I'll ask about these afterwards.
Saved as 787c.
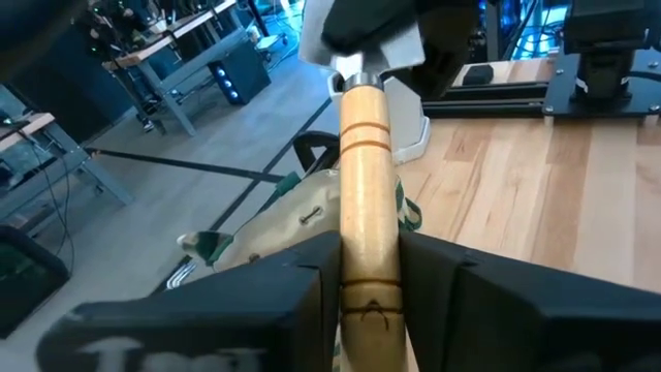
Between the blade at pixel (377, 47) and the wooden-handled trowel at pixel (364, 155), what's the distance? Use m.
Estimated: 0.05 meters.
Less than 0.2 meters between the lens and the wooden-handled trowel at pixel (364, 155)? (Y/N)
Y
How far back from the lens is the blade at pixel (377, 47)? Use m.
Roughly 0.13 meters.
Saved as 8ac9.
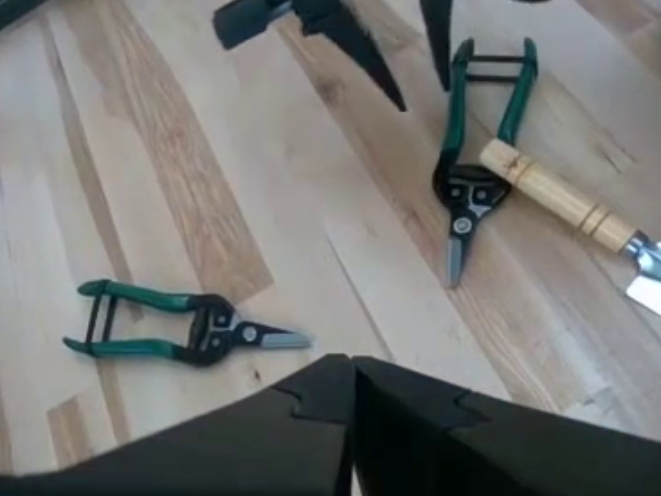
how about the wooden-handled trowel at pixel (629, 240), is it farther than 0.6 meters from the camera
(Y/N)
N
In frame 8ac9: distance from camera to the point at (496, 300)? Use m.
0.33 meters or so.
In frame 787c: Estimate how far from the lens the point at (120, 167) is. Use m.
I'd estimate 3.35 meters.
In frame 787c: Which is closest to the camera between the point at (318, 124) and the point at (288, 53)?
Should be the point at (318, 124).
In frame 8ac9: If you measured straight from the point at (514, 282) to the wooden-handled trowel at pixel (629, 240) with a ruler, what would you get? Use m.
The distance is about 0.06 meters.
